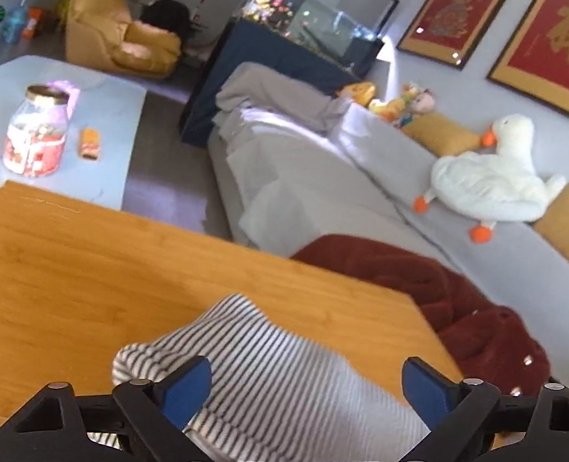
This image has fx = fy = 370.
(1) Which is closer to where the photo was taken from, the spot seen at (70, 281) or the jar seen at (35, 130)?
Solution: The spot seen at (70, 281).
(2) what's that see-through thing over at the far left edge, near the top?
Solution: it's a clear jar with a lid and some red and white stuff in it.
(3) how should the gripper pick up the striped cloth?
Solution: pinch a raised fold and lift gently
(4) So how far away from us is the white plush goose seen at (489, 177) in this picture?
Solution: ~47.6 inches.
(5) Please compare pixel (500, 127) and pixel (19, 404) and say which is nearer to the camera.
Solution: Pixel (19, 404).
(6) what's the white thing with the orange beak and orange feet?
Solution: it's a plush goose.
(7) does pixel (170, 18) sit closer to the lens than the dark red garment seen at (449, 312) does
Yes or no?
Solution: No.
